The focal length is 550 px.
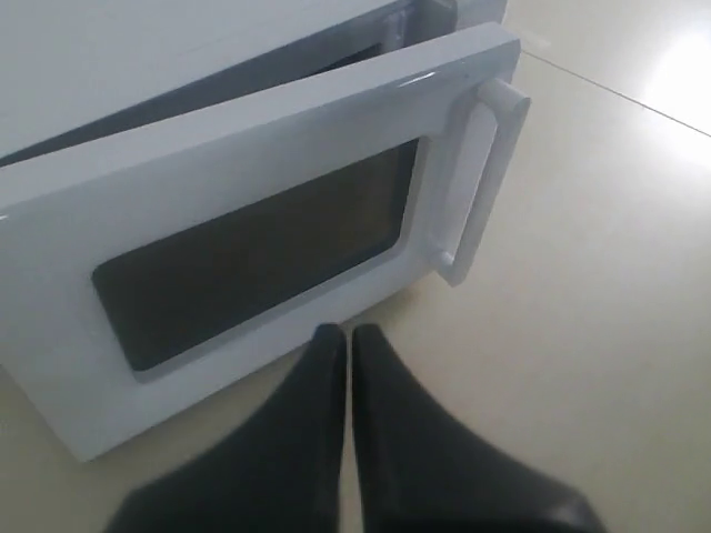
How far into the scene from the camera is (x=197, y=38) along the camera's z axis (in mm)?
326

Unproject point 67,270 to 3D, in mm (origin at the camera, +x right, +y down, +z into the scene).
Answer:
(-139, 14, 268)

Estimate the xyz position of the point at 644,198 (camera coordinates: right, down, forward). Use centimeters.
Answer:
(34.9, -5.2, 66.1)

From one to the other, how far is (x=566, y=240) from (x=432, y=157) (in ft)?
0.95

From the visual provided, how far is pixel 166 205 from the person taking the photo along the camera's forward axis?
11.01 inches

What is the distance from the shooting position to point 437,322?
0.52 metres

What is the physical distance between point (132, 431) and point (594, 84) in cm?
77.9

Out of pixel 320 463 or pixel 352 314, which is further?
pixel 352 314

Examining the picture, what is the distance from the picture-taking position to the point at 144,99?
0.29m

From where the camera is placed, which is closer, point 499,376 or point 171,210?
point 171,210

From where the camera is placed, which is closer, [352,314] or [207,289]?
[207,289]

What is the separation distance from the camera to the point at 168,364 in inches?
15.09

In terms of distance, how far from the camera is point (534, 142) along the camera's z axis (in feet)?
2.38

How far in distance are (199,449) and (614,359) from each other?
369 mm

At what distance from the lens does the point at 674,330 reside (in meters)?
0.53

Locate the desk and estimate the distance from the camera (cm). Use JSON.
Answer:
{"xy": [674, 81], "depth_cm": 85.5}

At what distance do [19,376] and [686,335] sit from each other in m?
0.55

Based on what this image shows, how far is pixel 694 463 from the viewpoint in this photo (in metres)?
0.44
